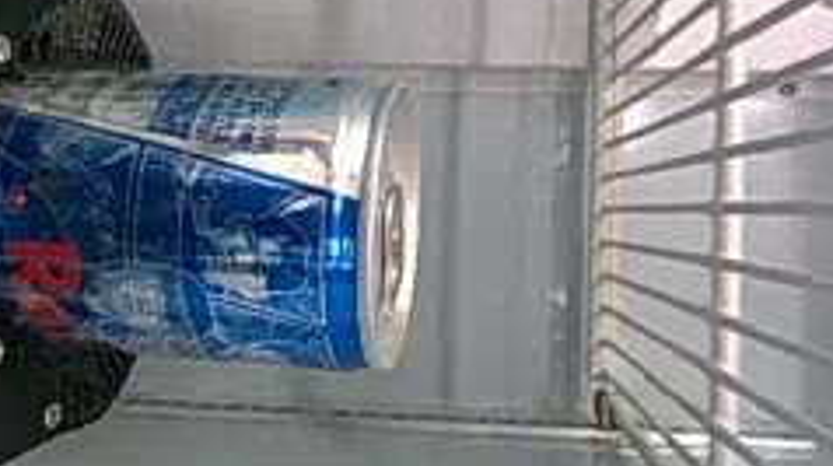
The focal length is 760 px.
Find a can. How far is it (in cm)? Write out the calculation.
Location: (180, 218)
Endpoints: (189, 75), (189, 352)
Apparent size = 352 - 75 = 277 px
True size ≈ 4.9 cm
Distance = focal length * true size / apparent size = 760 * 4.9 / 277 = 13.4 cm
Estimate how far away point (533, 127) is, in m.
0.424
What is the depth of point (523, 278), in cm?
42.4
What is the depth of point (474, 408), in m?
0.419
